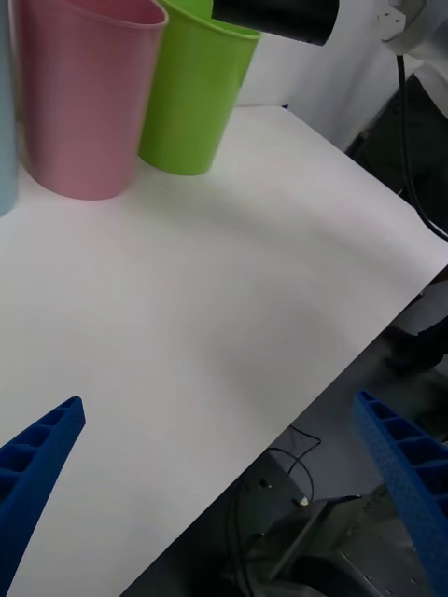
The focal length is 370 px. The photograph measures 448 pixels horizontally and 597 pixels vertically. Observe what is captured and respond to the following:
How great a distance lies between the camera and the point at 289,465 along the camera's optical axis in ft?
3.956

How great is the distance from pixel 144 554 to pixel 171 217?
1.389ft

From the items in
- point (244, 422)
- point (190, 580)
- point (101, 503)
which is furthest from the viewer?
point (190, 580)

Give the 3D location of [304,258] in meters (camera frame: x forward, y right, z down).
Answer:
(0.604, 0.135, -0.069)

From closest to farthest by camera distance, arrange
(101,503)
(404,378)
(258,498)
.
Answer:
(101,503), (258,498), (404,378)

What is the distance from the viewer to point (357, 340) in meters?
0.519

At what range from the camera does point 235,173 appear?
701 millimetres

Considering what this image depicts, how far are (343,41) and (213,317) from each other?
0.939 m

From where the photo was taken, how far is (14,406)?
322 millimetres

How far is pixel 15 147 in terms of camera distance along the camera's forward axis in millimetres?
420

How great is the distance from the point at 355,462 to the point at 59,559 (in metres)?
1.244

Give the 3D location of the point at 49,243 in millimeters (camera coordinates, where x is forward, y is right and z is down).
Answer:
(448, -212, -69)

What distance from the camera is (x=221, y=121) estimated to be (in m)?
0.585

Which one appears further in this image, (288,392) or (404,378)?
(404,378)

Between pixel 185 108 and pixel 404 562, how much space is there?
2.053 feet

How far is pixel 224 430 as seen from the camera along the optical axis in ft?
1.209

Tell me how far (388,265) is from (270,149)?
0.365 metres

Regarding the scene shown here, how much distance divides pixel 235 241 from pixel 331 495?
1.017 m

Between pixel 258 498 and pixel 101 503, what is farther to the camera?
pixel 258 498

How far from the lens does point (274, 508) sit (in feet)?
3.134

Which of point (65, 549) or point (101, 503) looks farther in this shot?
point (101, 503)

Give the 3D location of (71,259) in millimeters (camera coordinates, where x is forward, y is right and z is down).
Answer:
(443, -183, -49)

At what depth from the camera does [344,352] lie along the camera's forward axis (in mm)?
495
